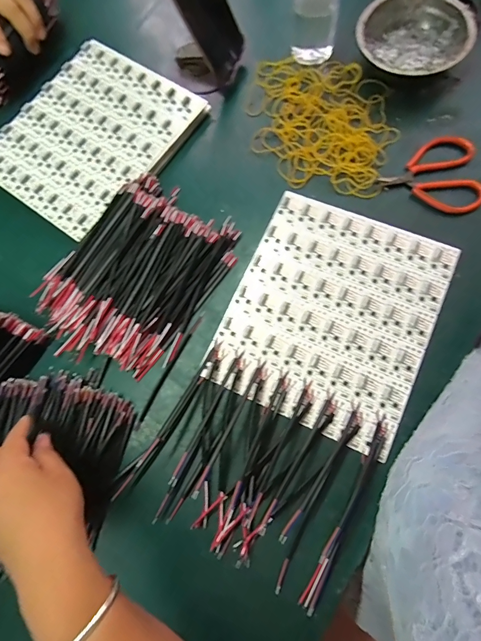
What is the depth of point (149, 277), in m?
0.379
